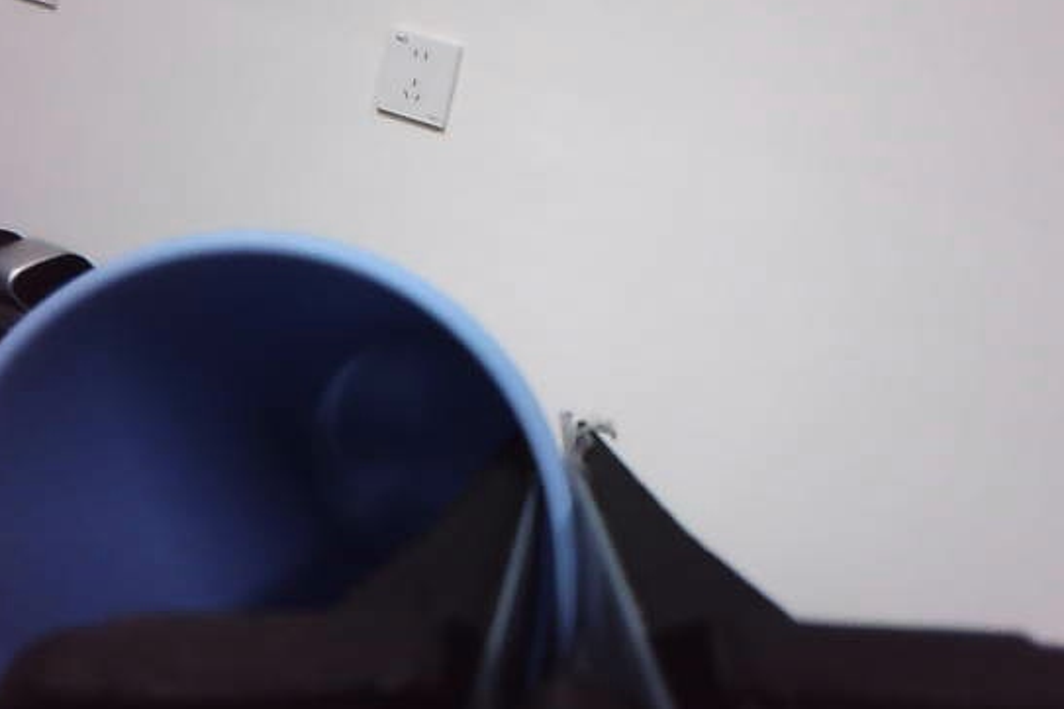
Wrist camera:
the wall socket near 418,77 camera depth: 92.6 cm
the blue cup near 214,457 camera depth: 17.3 cm
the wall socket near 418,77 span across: 8.5 cm
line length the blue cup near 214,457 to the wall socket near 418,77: 79.7 cm
